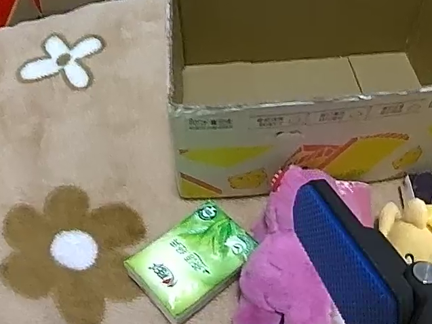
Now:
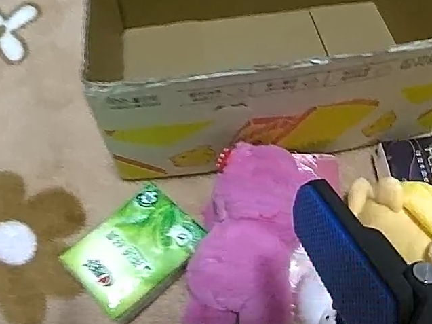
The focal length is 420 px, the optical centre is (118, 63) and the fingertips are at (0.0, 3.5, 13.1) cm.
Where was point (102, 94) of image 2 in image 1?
[186, 115]
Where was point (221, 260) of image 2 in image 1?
[273, 265]
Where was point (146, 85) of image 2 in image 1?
[224, 109]
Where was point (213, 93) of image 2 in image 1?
[277, 119]
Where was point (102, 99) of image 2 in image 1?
[184, 120]
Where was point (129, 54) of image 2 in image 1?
[188, 88]
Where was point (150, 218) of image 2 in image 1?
[209, 229]
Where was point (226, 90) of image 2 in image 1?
[287, 117]
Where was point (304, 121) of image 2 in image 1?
[346, 151]
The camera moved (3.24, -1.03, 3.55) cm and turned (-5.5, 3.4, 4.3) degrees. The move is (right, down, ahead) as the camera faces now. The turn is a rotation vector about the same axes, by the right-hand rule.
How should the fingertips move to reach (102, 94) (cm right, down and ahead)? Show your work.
In image 1: (186, 115)
Lens distortion: small
Without the rotation = (186, 115) rotated by (5.5, -3.4, -4.3) degrees = (162, 70)
Disparity in x = 162 - 102 = 60 px
Pixels from centre = 162 - 118 = 44 px
Depth = (focal length · move right - pixels from centre · move ahead) / disparity = (420 · 3.24 - 44 · 3.55) / 60 = (1360.8 - 156.2) / 60 = 1204.6 / 60 = 20.1 cm
Right of the camera = (x - centre x) · depth / focal length = (102 - 118) · 20.1 / 420 = -0.8 cm
Down from the camera = (y - centre y) · depth / focal length = (94 - 63) · 20.1 / 420 = 1.5 cm
Offset = (right, down, depth) - fingertips = (-0.8, 1.5, 20.1) - (0.0, 3.5, 13.1) = (-0.8, -2.0, 7.0) cm
Between the fingers? no
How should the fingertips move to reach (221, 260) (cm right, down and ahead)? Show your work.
In image 1: (273, 265)
Lens distortion: too large to triangulate
Depth by eye ≈ 18.9 cm
Right of the camera ≈ 5.1 cm
Down from the camera ≈ 9.8 cm
Offset = (right, down, depth) - fingertips = (5.1, 9.8, 18.9) - (0.0, 3.5, 13.1) = (5.1, 6.3, 5.8) cm
Between the fingers? no
